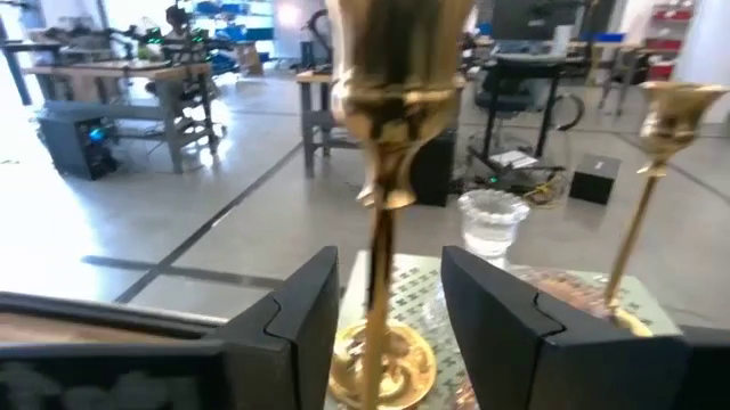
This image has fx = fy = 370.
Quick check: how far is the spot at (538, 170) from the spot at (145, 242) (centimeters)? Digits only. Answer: 293.3
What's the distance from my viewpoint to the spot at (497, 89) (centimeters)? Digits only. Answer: 296.9
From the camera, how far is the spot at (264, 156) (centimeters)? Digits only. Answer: 352.9
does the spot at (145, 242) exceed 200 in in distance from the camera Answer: no
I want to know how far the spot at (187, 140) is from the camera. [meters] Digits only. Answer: 3.291
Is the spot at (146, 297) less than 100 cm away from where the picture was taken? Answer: no
